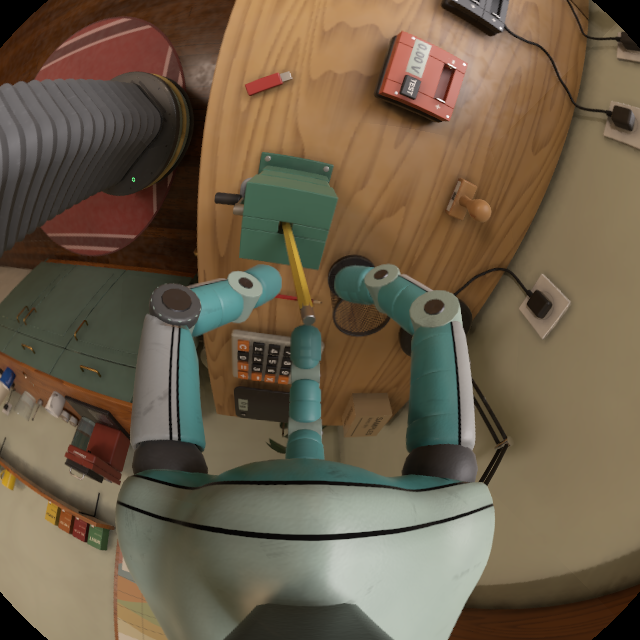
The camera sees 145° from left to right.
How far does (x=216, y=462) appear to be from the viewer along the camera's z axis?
3.379 ft

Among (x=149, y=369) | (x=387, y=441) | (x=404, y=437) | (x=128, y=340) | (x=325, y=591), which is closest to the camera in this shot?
(x=325, y=591)

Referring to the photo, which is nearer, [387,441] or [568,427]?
[568,427]

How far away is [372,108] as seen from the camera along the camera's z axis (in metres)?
0.235

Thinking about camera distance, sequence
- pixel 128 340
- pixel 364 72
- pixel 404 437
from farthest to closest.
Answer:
pixel 128 340
pixel 404 437
pixel 364 72

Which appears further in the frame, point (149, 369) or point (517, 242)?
point (517, 242)

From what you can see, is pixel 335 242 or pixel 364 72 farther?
pixel 335 242

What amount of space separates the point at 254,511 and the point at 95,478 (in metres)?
1.120

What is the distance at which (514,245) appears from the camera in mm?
367

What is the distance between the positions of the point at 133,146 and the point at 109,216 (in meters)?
0.735

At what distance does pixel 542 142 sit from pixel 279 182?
1.462 ft

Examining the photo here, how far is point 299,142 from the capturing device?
0.265m

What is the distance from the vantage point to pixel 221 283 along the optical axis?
0.092 metres

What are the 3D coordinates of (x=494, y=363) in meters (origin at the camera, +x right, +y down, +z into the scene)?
(0.355, 0.089, 0.426)

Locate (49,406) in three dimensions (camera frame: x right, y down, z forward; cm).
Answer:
(-111.5, 35.7, 56.4)

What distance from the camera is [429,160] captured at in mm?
280

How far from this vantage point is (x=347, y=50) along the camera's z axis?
0.588ft

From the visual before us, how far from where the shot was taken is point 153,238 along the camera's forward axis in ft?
3.772

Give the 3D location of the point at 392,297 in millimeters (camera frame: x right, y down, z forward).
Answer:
(28, -9, 93)

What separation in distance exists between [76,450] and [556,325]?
4.581 feet

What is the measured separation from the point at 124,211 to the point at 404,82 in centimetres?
146.8

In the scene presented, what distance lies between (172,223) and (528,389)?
1.526 m

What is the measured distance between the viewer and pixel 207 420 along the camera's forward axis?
1.183 meters
